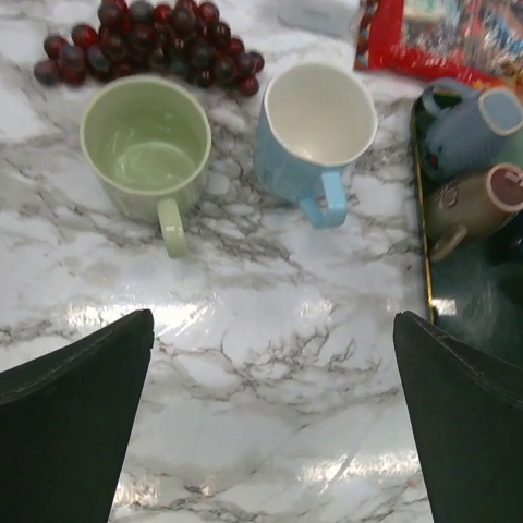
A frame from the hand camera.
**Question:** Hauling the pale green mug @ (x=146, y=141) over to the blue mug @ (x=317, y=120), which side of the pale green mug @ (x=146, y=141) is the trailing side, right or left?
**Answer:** left

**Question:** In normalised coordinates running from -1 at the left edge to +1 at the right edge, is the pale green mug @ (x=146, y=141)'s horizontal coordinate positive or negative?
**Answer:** negative

